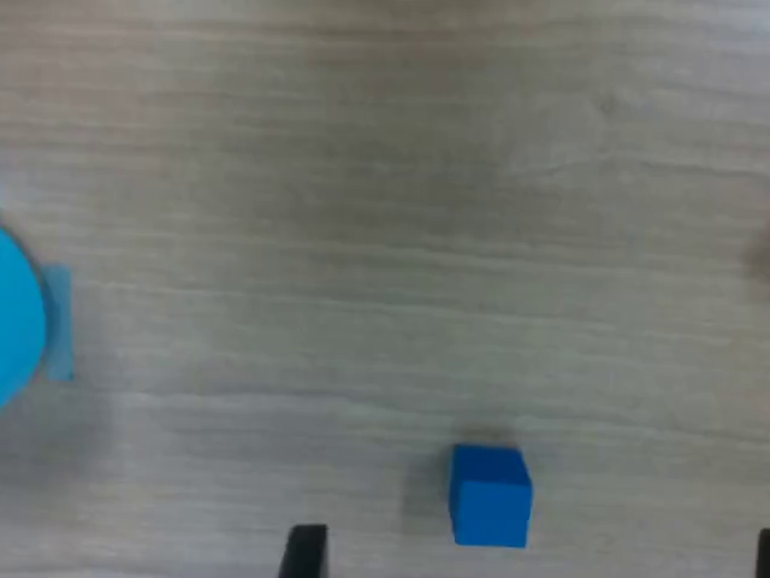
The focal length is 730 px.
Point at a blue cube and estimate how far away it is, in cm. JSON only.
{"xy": [490, 484], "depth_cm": 25.4}
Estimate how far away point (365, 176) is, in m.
0.250
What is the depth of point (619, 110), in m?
0.245
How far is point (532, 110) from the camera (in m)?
0.244
